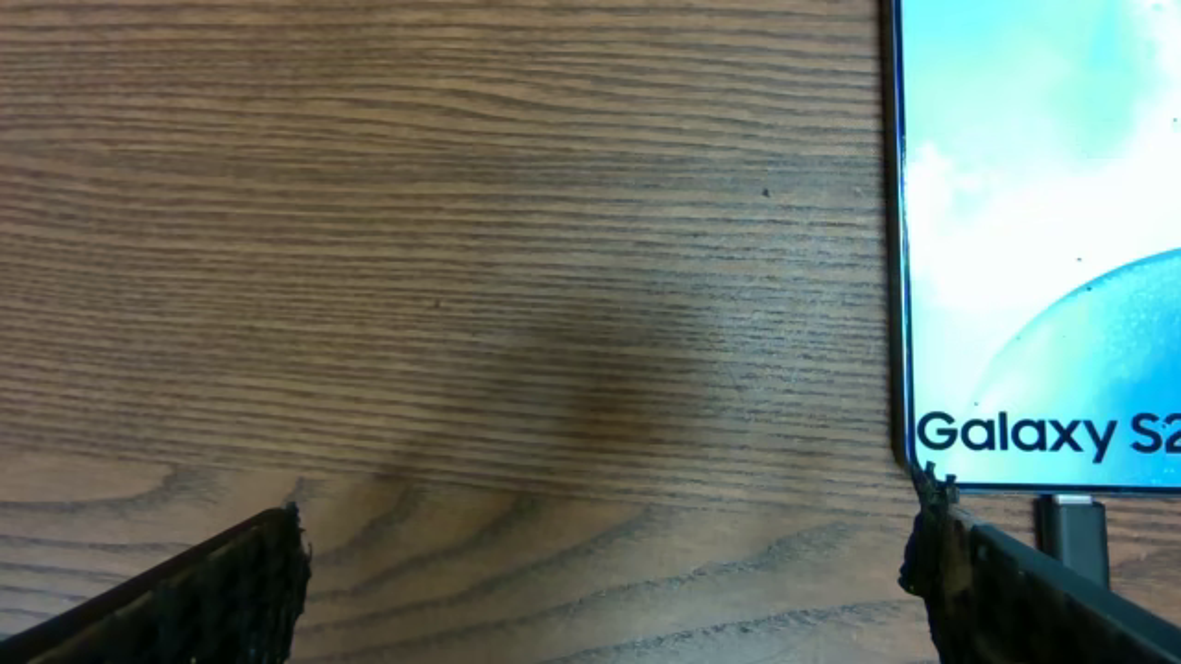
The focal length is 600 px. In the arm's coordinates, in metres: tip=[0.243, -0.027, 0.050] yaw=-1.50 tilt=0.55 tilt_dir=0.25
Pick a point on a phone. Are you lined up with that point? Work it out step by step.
Phone: at (1036, 83)
Where the gripper would land: (613, 483)
Offset right in the picture ≈ 0.101 m
Offset up in the picture ≈ 0.099 m
Picture right, in the arm's axes = (cos(yaw), sin(yaw)) = (cos(-1.50), sin(-1.50)) = (0.071, -0.997)
Picture up, in the arm's axes = (-sin(yaw), cos(yaw)) = (0.997, 0.071)
Move = offset right × picture right + offset up × picture up = 0.101 × (0.071, -0.997) + 0.099 × (0.997, 0.071) = (0.106, -0.094) m
Target = tip + move = (0.243, -0.027) + (0.106, -0.094) = (0.349, -0.121) m
Distance to move = √(0.106² + (-0.094)²) = 0.142 m
Lined up (within 0.02 m)? 0.142 ≥ 0.02, so no
